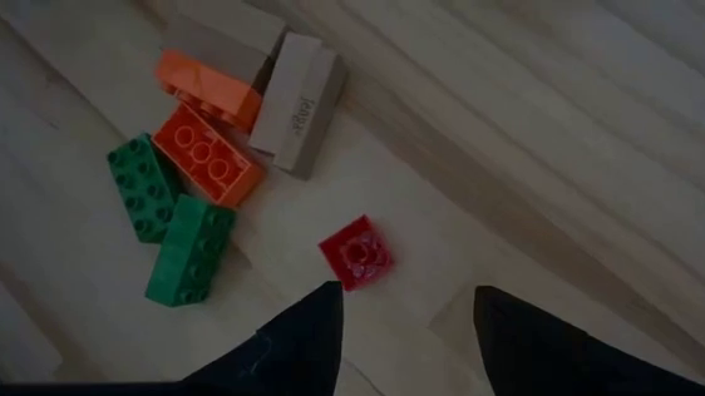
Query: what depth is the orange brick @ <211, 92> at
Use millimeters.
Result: Approximately 239mm
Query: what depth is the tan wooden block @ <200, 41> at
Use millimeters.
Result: Approximately 262mm
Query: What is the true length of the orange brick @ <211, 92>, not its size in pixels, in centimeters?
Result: Approximately 6.7cm
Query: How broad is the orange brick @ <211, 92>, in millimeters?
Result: Approximately 25mm
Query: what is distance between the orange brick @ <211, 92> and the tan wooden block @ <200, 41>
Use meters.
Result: Approximately 0.050m
